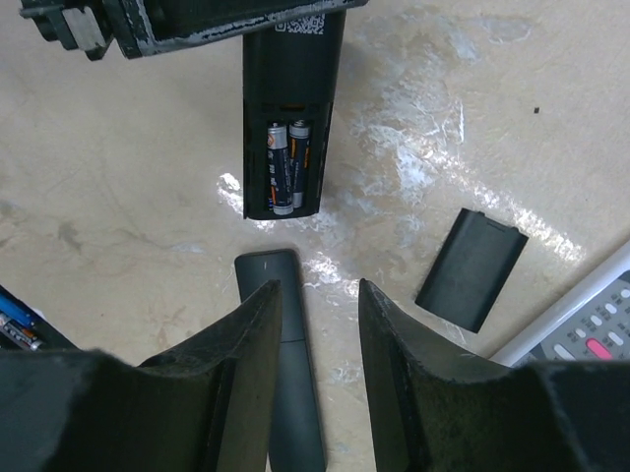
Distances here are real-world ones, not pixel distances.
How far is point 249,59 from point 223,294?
0.509 feet

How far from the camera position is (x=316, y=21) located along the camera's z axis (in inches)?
5.50

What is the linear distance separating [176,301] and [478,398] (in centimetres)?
25.0

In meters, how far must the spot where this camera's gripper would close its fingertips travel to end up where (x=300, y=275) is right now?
0.094

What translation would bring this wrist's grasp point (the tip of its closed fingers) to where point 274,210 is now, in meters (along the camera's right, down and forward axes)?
(-0.022, -0.033, 0.037)

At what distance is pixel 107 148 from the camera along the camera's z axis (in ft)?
0.839

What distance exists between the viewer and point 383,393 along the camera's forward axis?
0.086 metres

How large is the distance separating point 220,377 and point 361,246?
0.176m

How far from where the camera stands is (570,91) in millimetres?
200

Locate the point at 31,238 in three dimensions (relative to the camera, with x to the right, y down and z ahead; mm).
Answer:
(-211, -3, 278)

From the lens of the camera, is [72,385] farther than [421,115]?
No

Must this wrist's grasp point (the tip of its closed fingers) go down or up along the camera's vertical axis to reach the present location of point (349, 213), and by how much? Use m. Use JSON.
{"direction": "up", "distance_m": 0.035}

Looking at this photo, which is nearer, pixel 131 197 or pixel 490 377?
pixel 490 377

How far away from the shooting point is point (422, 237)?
225mm

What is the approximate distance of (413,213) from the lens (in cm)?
22.4

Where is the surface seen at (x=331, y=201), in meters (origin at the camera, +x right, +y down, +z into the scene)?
(0.005, -0.024, 0.232)

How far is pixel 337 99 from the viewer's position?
22.3cm

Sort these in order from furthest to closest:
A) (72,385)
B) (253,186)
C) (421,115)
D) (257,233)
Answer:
(257,233)
(421,115)
(253,186)
(72,385)

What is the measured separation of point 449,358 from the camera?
74 millimetres

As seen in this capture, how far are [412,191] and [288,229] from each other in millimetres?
78

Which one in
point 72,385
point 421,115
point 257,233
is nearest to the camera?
point 72,385

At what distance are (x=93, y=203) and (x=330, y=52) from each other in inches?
7.98

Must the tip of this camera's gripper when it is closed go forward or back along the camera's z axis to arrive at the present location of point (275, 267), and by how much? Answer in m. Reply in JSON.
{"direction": "forward", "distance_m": 0.082}

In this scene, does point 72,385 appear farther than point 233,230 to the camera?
No

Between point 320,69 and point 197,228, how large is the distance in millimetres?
141

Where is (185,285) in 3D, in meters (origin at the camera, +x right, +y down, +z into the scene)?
(-0.092, 0.029, 0.259)

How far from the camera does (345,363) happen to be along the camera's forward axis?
0.245 m
